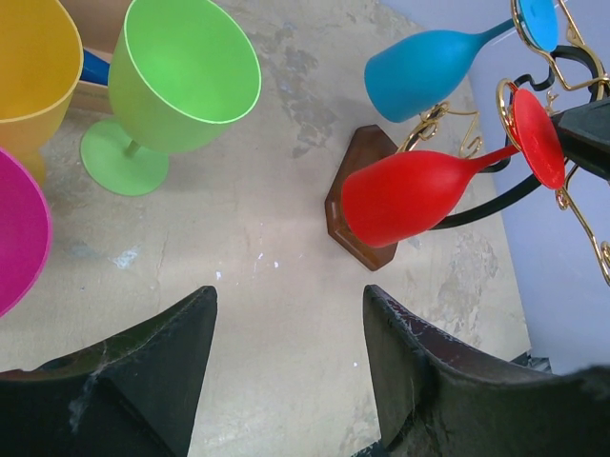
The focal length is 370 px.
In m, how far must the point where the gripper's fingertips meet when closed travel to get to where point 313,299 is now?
0.296

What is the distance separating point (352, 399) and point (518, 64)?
0.826 meters

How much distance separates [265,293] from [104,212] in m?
0.175

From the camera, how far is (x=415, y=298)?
0.565m

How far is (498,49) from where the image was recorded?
87.5 centimetres

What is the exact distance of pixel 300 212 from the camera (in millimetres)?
454

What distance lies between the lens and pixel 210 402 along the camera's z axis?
339mm

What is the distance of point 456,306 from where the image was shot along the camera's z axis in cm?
63.2

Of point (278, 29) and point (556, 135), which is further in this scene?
point (278, 29)

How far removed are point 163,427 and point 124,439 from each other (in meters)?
0.021

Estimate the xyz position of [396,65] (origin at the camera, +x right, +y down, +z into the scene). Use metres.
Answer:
(0.089, -0.173, 0.382)

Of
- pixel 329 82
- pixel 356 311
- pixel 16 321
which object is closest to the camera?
pixel 16 321

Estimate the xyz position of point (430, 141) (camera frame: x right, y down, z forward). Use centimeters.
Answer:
(22.7, -17.0, 69.5)

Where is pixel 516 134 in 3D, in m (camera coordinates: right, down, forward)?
(0.130, -0.061, 0.231)

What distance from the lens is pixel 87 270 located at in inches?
11.72

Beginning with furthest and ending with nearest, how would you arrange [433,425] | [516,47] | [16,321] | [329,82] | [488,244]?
[516,47], [488,244], [329,82], [16,321], [433,425]

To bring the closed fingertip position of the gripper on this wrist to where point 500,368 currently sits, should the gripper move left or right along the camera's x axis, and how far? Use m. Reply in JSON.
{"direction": "right", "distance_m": 0.043}

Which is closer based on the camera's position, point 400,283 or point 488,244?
point 400,283

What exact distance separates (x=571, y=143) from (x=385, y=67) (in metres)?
0.193

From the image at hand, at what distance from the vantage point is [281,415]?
38.2 cm

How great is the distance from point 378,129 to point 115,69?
1.431ft

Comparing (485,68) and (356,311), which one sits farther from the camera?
(485,68)

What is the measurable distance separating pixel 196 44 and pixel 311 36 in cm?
33.8

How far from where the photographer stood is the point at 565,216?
76.7cm

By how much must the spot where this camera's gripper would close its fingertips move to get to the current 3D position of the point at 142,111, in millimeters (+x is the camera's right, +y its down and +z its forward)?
(-86, -92, 58)

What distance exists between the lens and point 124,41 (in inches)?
7.25

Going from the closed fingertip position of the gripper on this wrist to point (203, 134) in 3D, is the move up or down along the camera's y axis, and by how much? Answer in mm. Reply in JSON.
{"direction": "up", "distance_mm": 84}
